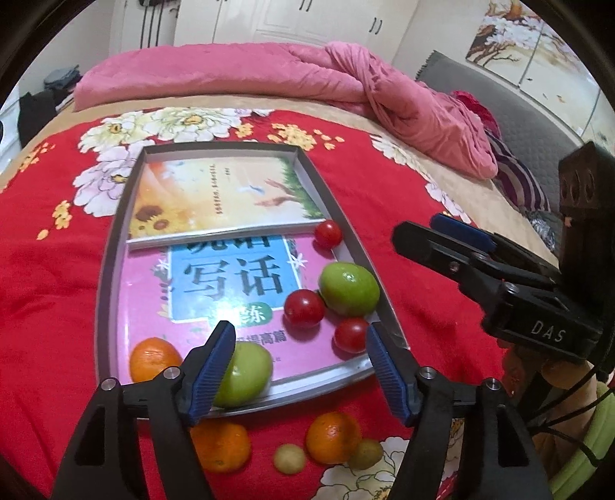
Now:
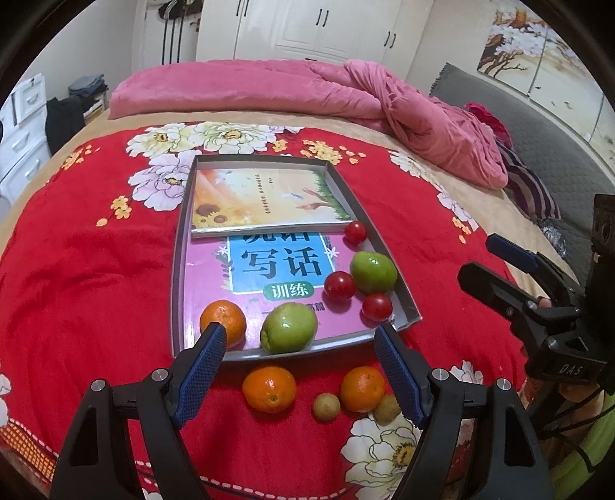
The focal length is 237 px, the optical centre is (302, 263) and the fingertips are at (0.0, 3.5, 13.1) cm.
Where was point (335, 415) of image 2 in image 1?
[301, 468]
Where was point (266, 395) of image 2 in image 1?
[212, 458]
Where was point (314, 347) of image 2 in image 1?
[272, 390]
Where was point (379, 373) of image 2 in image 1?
[353, 417]
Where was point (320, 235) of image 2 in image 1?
[283, 238]
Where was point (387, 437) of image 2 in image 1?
[364, 483]
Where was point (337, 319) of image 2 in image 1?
[302, 350]
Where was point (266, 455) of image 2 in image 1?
out of view
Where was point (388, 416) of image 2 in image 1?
[365, 464]
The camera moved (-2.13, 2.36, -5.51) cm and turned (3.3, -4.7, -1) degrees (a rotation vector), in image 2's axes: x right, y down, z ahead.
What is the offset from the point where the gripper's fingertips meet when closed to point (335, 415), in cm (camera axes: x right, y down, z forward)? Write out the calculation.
In image 1: (301, 468)
Lens distortion: too large to triangulate
Depth ≈ 16.4 cm
Right of the camera ≈ 2.7 cm
Down from the camera ≈ 12.5 cm
From the fingertips = (right, down, depth) - fingertips = (2.7, 12.5, 16.4) - (0.0, 3.5, 13.1) = (2.7, 9.0, 3.3) cm
Between the fingers? no
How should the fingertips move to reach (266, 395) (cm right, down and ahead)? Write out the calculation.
In image 1: (212, 458)
Lens distortion: too large to triangulate
Depth ≈ 14.6 cm
Right of the camera ≈ -2.5 cm
Down from the camera ≈ 9.3 cm
From the fingertips = (right, down, depth) - fingertips = (-2.5, 9.3, 14.6) - (0.0, 3.5, 13.1) = (-2.5, 5.8, 1.5) cm
Between the fingers? no
